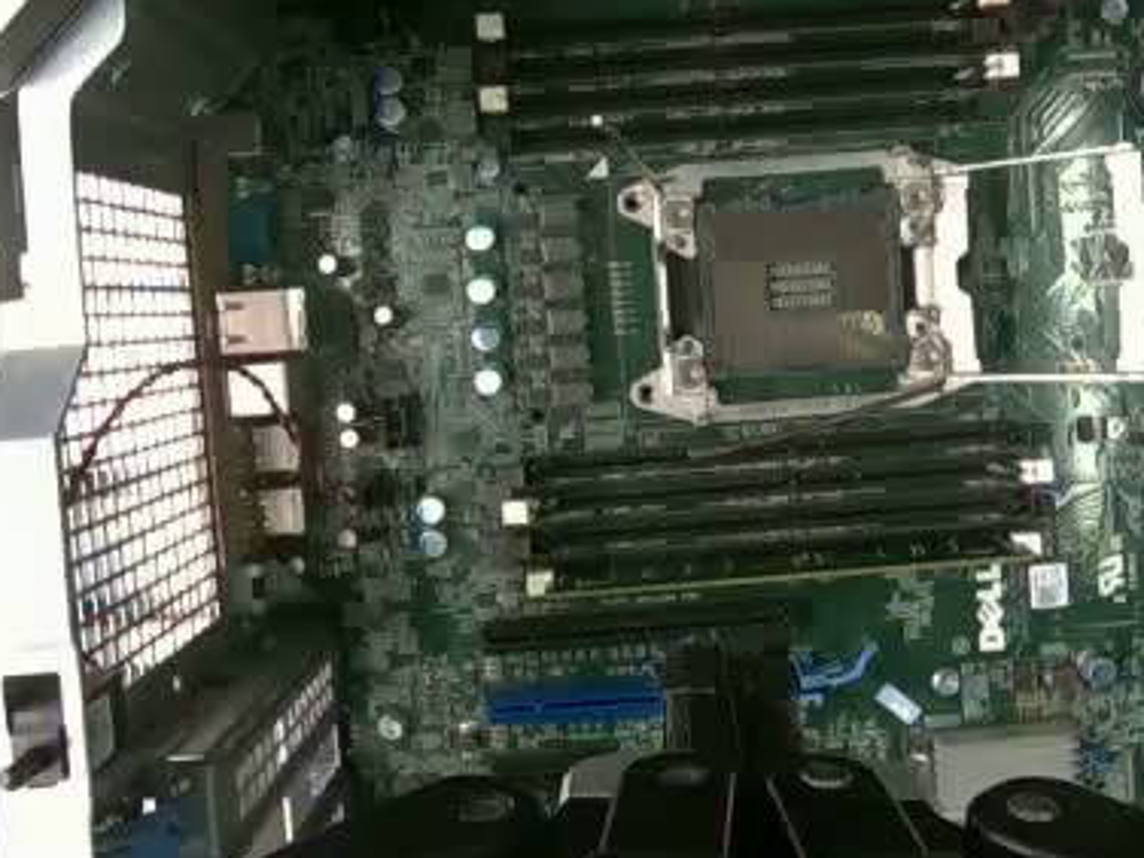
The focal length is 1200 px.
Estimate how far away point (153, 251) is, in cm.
28.7
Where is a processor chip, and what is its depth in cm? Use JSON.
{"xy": [798, 281], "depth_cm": 35.0}
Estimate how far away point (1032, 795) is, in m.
0.104
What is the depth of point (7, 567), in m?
0.201
